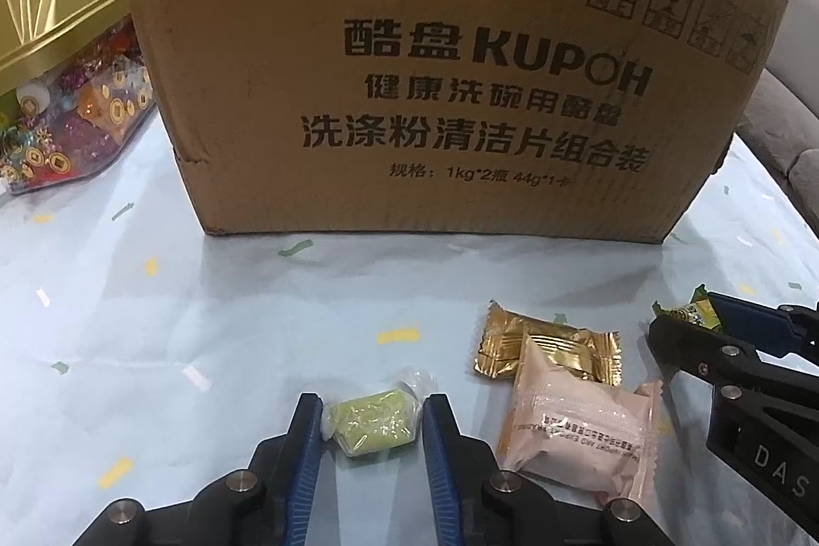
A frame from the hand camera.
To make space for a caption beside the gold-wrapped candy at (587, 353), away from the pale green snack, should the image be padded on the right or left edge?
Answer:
right
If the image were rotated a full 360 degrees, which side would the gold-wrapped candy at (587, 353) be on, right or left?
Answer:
right
